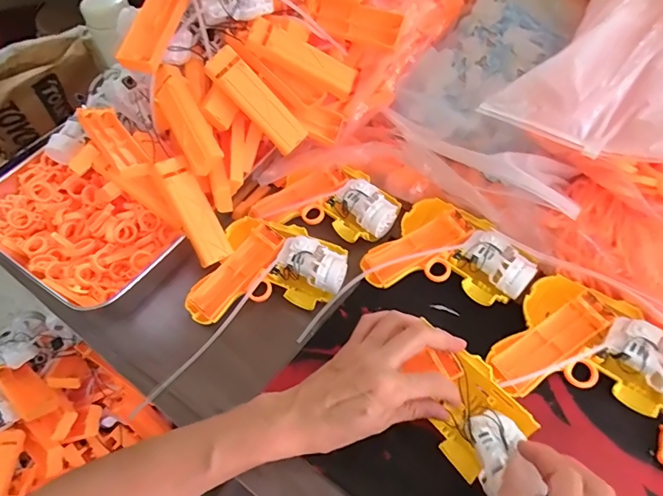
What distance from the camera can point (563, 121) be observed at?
0.358m

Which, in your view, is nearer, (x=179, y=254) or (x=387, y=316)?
(x=387, y=316)

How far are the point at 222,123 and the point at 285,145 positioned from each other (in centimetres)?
6.7

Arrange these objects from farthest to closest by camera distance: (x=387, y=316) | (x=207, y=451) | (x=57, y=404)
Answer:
(x=57, y=404) → (x=387, y=316) → (x=207, y=451)

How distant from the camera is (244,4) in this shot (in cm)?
41.0

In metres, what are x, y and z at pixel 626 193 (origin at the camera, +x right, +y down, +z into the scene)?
(0.247, -0.046, 0.362)

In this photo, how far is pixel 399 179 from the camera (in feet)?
1.558

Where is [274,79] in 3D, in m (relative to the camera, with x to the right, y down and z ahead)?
(-0.058, -0.170, 0.430)

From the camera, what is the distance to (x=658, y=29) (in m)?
0.338

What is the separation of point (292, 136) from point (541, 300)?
11.34 inches

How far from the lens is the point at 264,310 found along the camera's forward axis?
0.415 meters

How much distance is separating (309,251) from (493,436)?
22.3 cm

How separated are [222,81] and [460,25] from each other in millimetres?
277

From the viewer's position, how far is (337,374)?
328 millimetres

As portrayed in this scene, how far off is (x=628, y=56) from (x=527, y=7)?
0.158 metres

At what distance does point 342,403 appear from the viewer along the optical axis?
1.001 feet

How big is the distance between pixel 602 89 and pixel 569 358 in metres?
0.219

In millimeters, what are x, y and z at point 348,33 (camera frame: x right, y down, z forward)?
(18, -224, 445)

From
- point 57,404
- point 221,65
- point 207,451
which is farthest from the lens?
point 57,404

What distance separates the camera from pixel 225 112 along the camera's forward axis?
0.420m

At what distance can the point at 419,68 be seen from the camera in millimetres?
460

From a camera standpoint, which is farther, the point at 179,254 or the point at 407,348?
the point at 179,254

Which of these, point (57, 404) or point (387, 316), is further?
point (57, 404)
